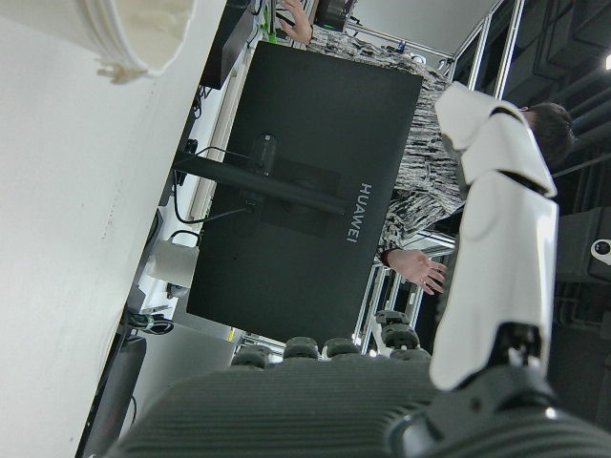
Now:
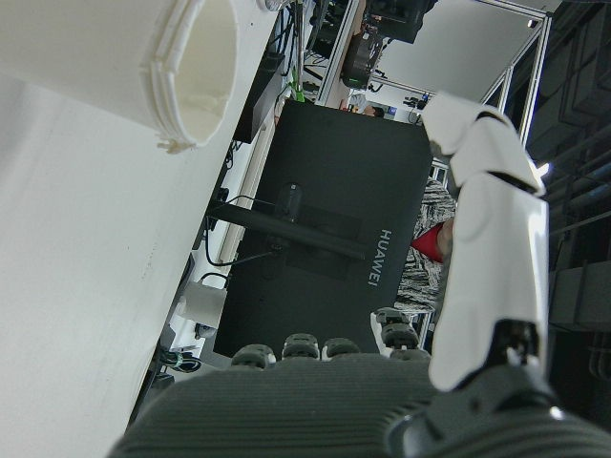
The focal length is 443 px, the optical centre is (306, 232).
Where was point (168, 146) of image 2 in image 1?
[112, 74]
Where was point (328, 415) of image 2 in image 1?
on the gripper
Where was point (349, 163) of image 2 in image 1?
[327, 112]
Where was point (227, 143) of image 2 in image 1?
[193, 88]
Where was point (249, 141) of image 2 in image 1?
[219, 87]
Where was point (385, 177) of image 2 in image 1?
[365, 128]
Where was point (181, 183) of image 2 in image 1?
[143, 132]
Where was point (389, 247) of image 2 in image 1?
[369, 202]
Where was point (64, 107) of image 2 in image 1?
out of view
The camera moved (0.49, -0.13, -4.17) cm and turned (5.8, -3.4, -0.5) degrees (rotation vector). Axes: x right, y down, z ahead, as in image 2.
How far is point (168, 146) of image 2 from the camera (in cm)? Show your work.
Same point in image 1: (112, 74)
Lens distortion: small
Without the rotation = (112, 74) rotated by (-5.8, 3.4, 0.5) degrees = (149, 124)
Disparity in y = 124 − 146 = -22 px
Pixels from centre = 124 − 232 = -108 px
Depth = (focal length × move down − pixels from centre × move ahead) / disparity = (443 × (-0.13) − (-108) × (-4.17)) / (-22) = (-57.59 − 450.36) / (-22) = -507.95 / (-22) = 23.1 cm
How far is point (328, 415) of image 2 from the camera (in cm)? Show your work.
Same point in image 1: it moves with the camera, so can't triangulate
Estimated depth ≈ 8.4 cm
